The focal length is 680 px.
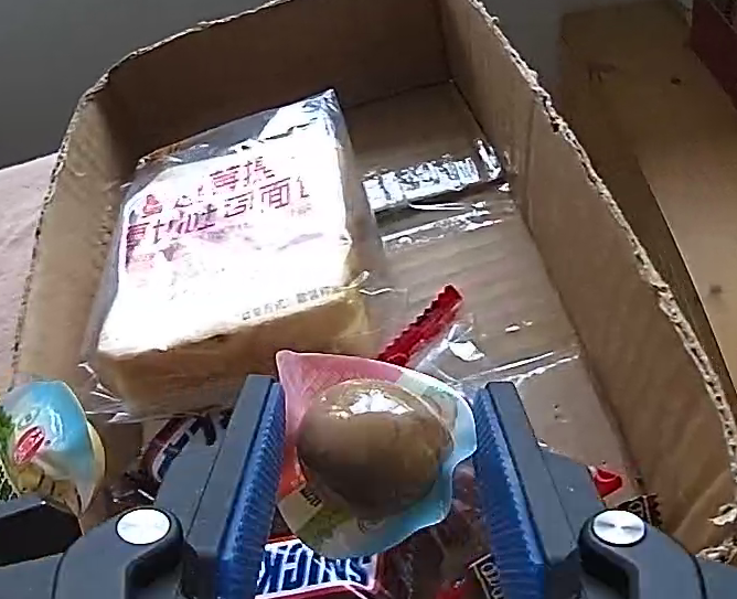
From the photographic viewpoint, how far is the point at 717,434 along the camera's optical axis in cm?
13.0

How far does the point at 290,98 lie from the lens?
1.009 feet

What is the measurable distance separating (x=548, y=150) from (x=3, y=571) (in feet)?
0.605

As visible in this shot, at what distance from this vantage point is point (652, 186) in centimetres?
57.4

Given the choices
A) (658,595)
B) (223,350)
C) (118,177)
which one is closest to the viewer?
(658,595)

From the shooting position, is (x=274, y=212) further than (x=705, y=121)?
No

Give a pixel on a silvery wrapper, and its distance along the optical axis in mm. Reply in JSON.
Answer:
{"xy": [435, 173], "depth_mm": 275}

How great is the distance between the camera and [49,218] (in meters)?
0.223

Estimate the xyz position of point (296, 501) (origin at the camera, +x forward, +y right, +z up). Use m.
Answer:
(0.126, -0.014, -0.039)

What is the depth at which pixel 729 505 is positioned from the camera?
11.9 cm

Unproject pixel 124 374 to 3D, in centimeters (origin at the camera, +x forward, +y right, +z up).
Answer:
(18.8, -7.1, -2.3)

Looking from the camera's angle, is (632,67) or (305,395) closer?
(305,395)

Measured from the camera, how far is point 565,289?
219mm

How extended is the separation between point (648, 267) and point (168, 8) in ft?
2.350

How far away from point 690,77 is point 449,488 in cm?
67.6

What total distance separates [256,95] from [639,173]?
0.421 meters

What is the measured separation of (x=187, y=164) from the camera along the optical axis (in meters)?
0.239

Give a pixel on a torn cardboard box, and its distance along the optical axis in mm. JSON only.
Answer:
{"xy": [599, 233], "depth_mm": 177}

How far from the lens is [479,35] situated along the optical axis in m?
0.244
